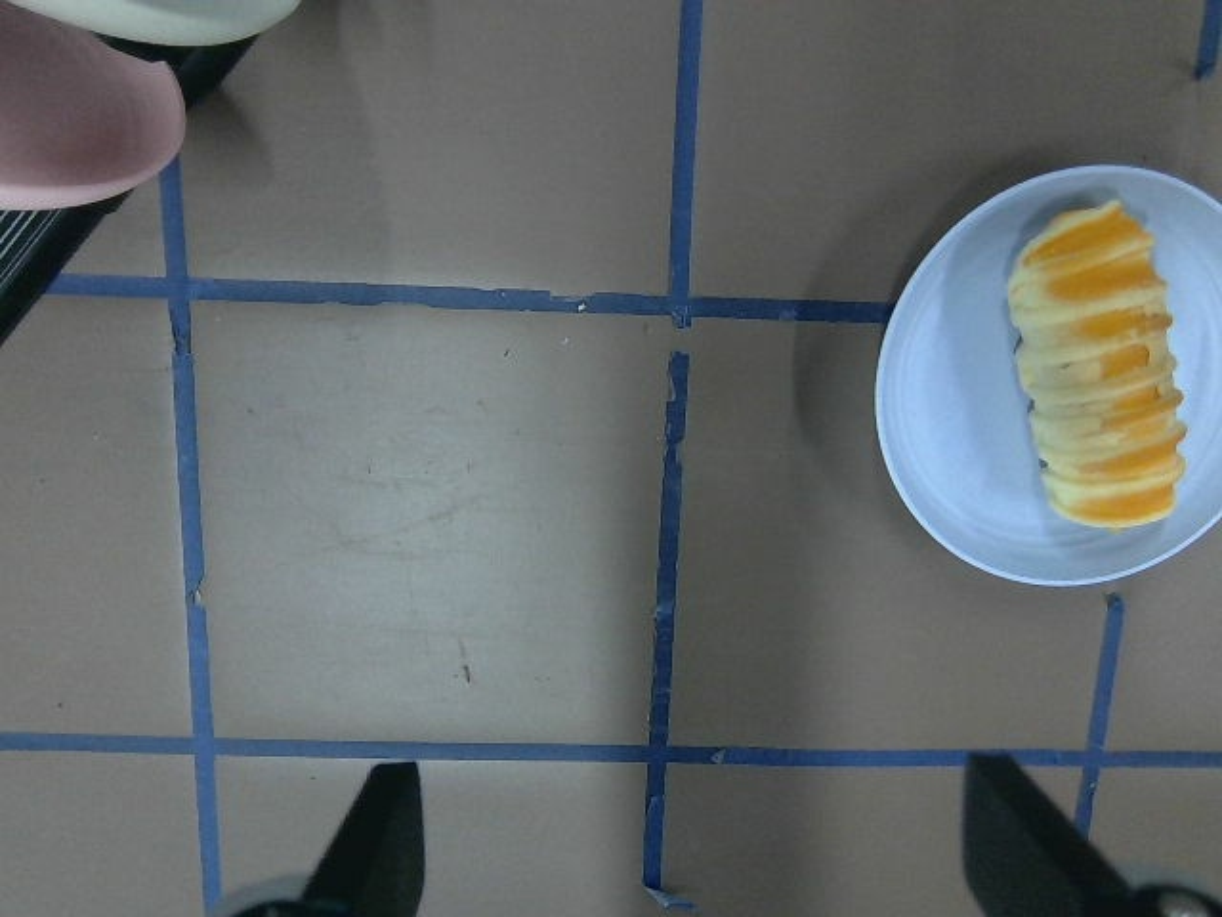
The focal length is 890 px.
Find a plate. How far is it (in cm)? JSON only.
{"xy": [957, 444], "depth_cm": 44.5}
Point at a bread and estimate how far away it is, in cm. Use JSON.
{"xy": [1089, 291], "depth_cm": 39.1}
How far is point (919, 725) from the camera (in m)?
0.48
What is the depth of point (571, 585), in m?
0.46
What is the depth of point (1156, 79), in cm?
41.7
